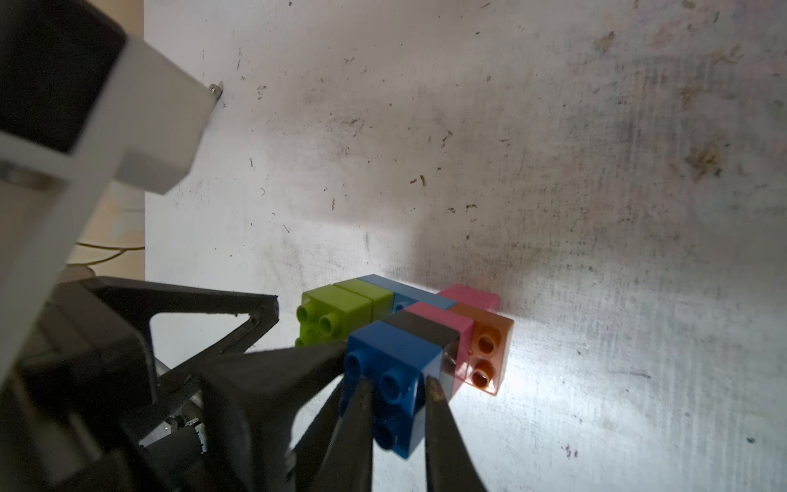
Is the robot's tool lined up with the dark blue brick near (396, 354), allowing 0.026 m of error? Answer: Yes
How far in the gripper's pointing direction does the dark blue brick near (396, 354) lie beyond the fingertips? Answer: 0.6 cm
